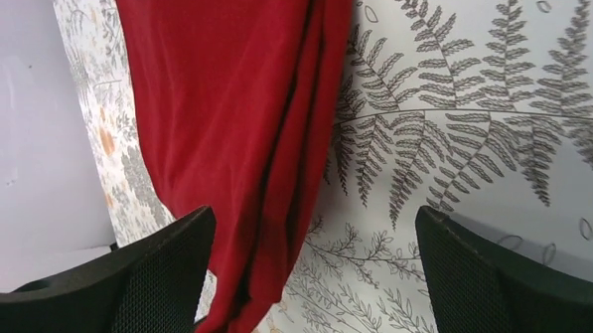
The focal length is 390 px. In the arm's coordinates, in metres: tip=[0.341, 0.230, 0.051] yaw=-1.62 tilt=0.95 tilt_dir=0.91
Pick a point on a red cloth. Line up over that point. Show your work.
Red cloth: at (234, 10)
Where the gripper would land: (382, 186)
Offset right in the picture ≈ -0.080 m
Offset up in the picture ≈ 0.072 m
Picture right, in the arm's axes = (cos(yaw), sin(yaw)) = (cos(-1.62), sin(-1.62)) = (-0.049, -0.999)
Picture up, in the arm's axes = (-sin(yaw), cos(yaw)) = (0.999, -0.049)
Move = offset right * picture right + offset up * picture up = -0.080 * (-0.049, -0.999) + 0.072 * (0.999, -0.049) = (0.076, 0.076) m
Goal = tip + move = (0.341, 0.230) + (0.076, 0.076) = (0.417, 0.306) m
Length of the move = sqrt(0.076^2 + 0.076^2) = 0.107 m
Lined up before moving (within 0.02 m)? 0.107 >= 0.02, so no
